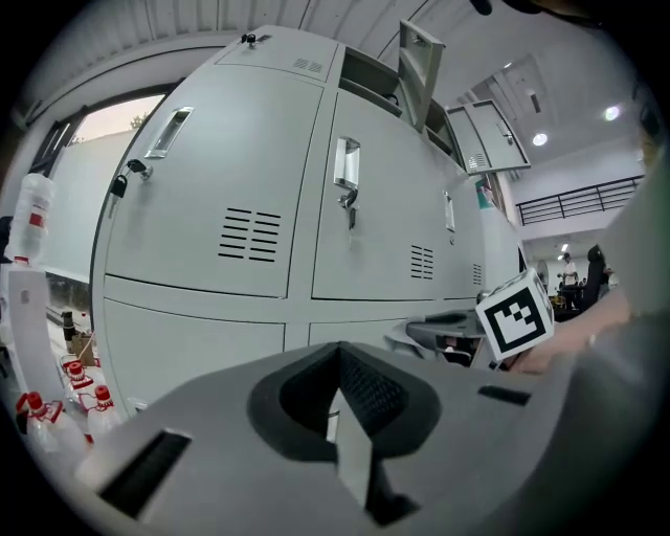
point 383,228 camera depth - 25 centimeters
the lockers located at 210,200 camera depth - 15 centimeters
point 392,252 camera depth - 25 centimeters
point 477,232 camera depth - 42 centimeters
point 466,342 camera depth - 15 centimeters
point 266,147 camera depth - 18 centimeters
